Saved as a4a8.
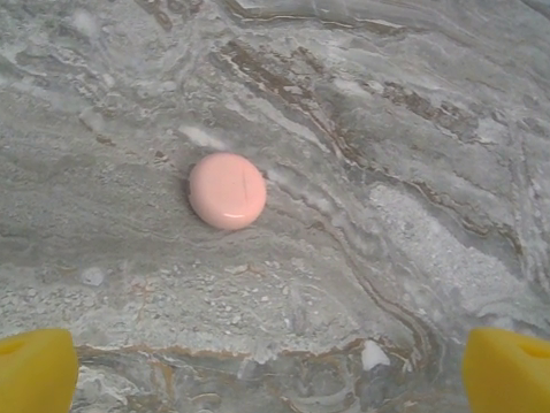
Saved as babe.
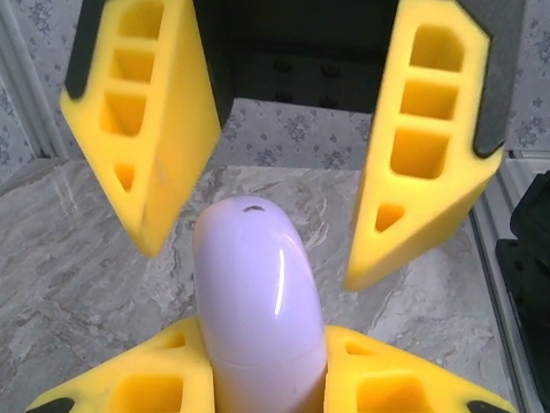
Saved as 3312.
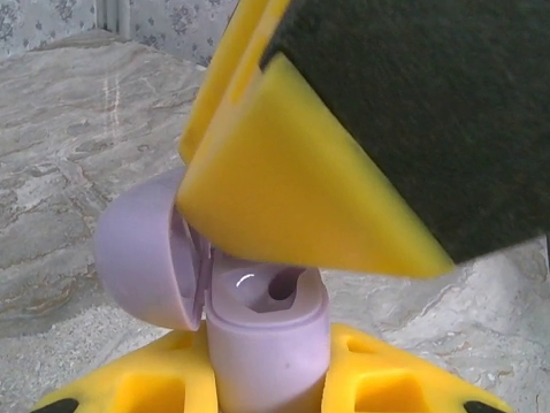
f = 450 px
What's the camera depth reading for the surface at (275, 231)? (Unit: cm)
Somewhere near 6.3 cm.
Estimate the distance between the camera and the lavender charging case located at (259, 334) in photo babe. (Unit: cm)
Estimated at 6.8 cm.
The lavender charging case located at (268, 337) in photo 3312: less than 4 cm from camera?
no
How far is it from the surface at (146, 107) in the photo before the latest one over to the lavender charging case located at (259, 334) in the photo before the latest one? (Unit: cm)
Roughly 5.8 cm.
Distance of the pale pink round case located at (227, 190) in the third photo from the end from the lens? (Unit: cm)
Looks like 27.1 cm.
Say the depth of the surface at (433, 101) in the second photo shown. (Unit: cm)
Its depth is about 9.7 cm.
